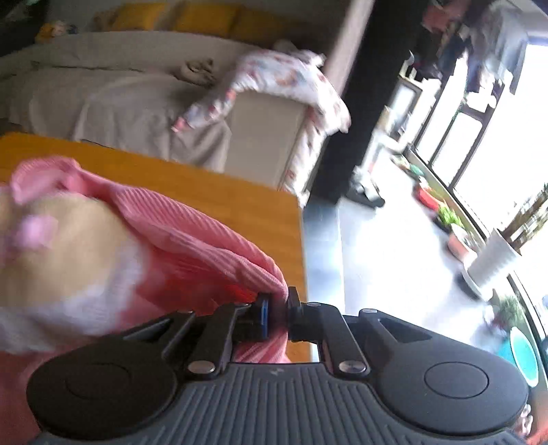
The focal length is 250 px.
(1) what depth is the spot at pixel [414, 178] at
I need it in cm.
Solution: 269 cm or so.
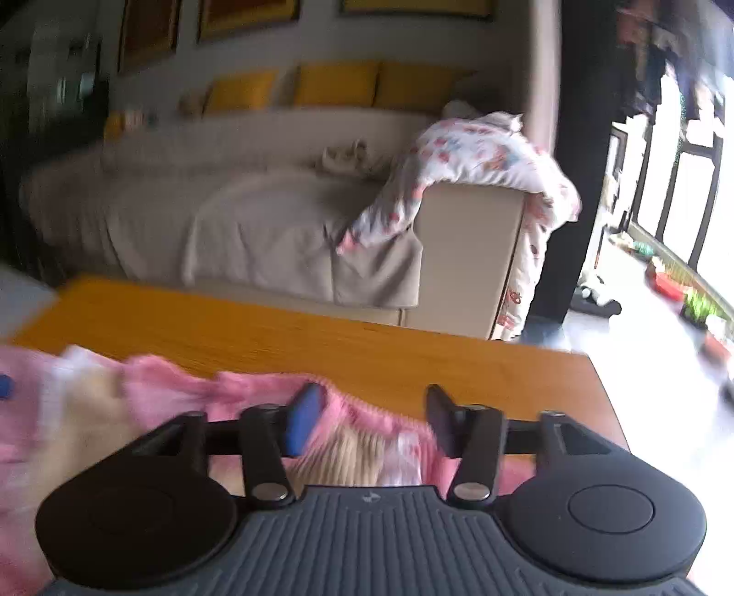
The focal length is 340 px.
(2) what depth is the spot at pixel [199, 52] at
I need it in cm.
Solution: 137 cm or so.
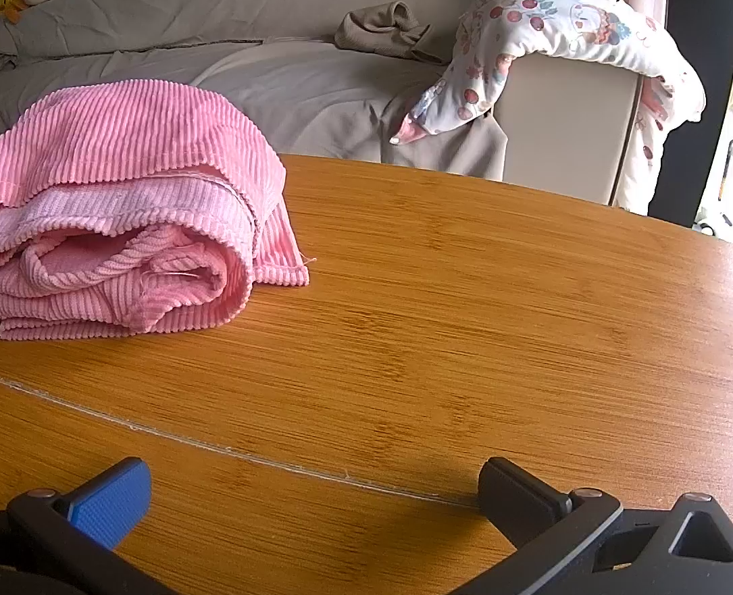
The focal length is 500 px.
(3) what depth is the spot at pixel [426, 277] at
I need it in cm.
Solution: 25 cm or so.
